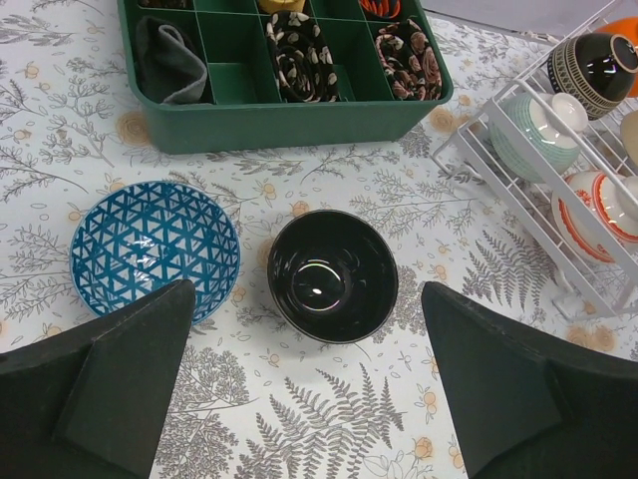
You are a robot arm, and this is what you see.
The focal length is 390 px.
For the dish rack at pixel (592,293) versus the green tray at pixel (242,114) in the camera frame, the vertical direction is down.
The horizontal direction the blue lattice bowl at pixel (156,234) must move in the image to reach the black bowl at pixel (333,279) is right.
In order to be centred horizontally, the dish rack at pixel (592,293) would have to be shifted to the left.
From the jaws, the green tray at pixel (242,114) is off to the left as seen in the photo.
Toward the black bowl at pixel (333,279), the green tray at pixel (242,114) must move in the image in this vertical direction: down.
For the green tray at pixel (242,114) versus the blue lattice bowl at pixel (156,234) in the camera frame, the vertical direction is up.
